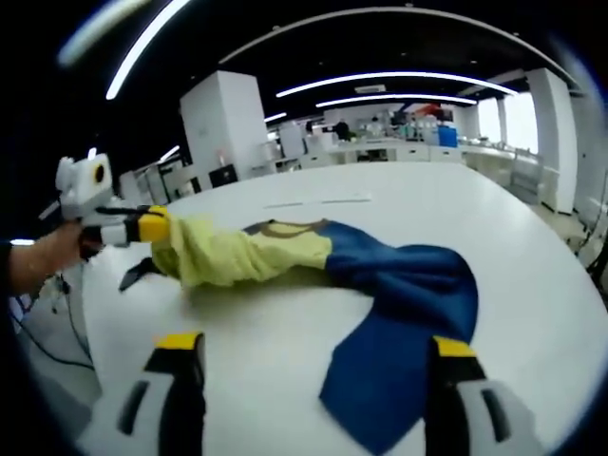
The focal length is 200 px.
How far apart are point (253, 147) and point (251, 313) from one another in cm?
323.4

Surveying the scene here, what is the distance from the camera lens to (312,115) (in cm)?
573.5

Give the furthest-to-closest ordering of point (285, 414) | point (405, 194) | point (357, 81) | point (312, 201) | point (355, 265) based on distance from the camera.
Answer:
1. point (357, 81)
2. point (312, 201)
3. point (405, 194)
4. point (355, 265)
5. point (285, 414)

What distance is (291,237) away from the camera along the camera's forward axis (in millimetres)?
344

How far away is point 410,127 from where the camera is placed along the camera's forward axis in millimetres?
4406

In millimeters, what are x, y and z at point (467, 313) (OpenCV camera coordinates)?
(142, 62, 135)

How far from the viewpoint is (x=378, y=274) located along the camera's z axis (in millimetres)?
181

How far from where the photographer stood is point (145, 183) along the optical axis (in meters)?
4.176

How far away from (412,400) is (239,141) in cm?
321.1

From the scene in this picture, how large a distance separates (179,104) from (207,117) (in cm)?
100.3

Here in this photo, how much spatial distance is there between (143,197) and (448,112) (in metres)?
8.607

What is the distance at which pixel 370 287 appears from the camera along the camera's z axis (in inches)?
8.20

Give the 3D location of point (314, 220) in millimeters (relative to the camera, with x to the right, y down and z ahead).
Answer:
(4, -52, 402)

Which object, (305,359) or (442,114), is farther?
(442,114)

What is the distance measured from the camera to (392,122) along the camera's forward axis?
4.846m

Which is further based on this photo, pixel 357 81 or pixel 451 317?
pixel 357 81

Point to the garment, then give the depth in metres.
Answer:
(285, 252), 0.223 metres

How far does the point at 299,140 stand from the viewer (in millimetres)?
2274
